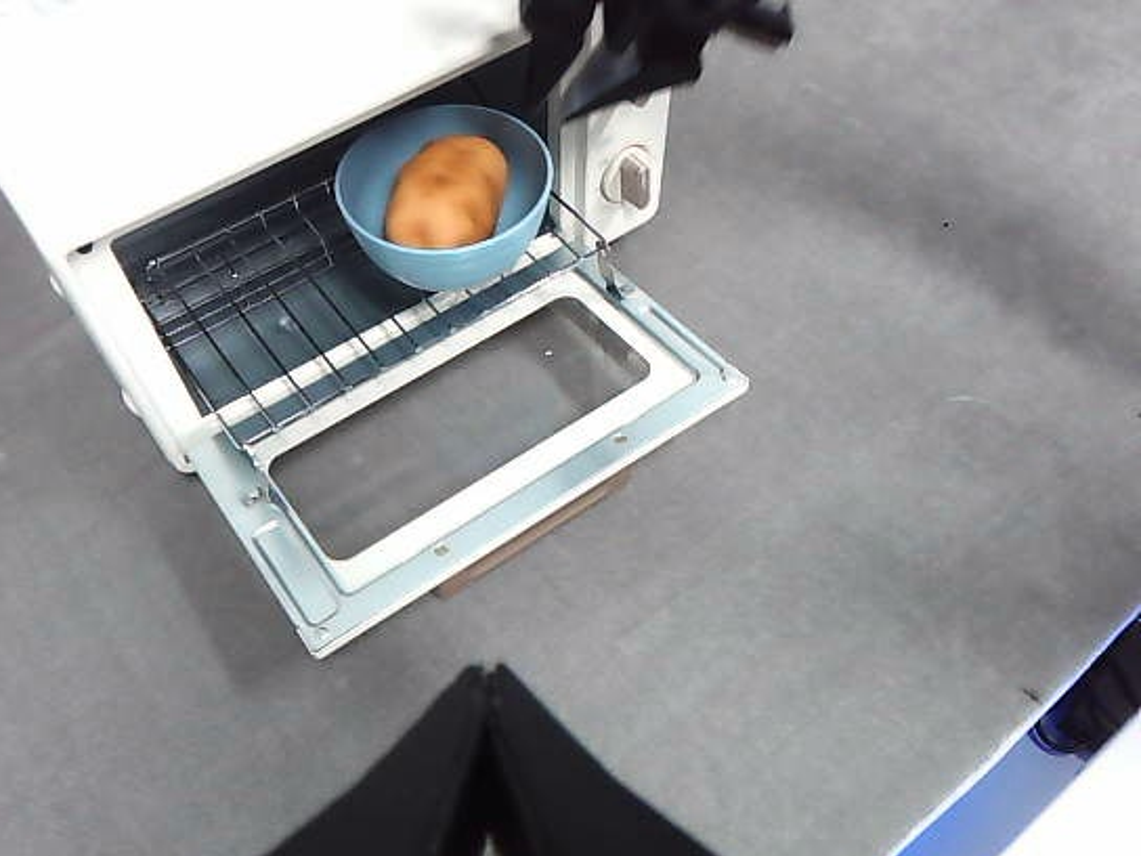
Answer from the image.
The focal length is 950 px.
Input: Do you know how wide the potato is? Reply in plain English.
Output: The breadth of the potato is about 2.5 in.
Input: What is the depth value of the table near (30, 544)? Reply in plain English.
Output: The depth of the table is 22.5 in.
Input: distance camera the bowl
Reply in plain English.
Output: By my estimate, the bowl is 20.0 in from the camera.
